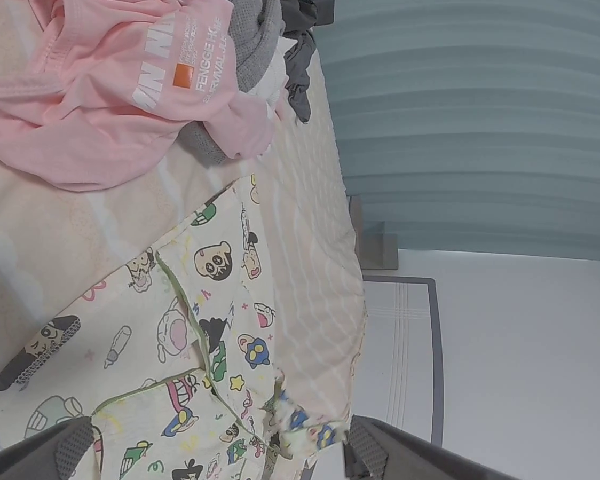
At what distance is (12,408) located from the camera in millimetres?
80

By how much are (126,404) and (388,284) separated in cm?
150.4

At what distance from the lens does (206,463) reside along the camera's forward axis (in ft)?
0.798

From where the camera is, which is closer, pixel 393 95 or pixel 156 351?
pixel 156 351

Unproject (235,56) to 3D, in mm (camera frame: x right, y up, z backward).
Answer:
(-48, 166, -226)

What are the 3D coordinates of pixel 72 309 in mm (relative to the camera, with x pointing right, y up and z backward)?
(-144, -41, -133)

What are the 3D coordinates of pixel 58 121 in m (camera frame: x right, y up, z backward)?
(-0.133, 0.077, -0.117)

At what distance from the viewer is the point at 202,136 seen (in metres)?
0.243

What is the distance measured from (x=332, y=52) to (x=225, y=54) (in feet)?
4.349

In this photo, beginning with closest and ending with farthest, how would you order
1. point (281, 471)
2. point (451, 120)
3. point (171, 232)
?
point (171, 232) < point (281, 471) < point (451, 120)

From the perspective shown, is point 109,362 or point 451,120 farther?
point 451,120

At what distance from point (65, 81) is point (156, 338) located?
0.207 m

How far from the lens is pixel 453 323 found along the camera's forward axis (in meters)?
1.255

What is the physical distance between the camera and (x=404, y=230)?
1805 mm

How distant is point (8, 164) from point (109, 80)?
0.271ft

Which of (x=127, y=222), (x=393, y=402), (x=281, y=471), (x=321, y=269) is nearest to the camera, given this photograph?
(x=127, y=222)

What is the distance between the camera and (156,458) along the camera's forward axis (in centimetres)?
18.3

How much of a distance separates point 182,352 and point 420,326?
4.170ft

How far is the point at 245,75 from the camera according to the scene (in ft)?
0.785

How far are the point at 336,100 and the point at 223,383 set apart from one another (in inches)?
56.35

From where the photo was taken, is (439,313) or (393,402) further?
(439,313)

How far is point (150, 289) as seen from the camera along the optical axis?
19.7 centimetres

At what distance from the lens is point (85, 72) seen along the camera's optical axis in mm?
128
